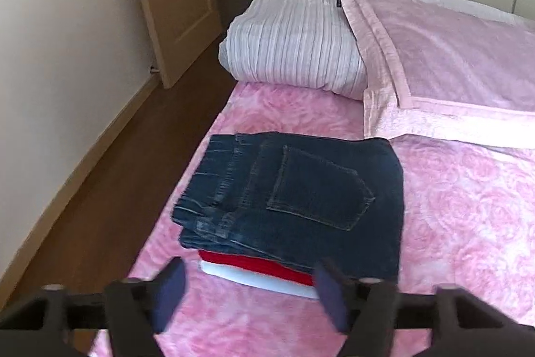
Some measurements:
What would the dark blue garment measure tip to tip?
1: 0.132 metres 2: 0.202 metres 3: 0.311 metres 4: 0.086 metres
3
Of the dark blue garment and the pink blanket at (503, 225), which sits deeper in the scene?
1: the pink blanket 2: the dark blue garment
1
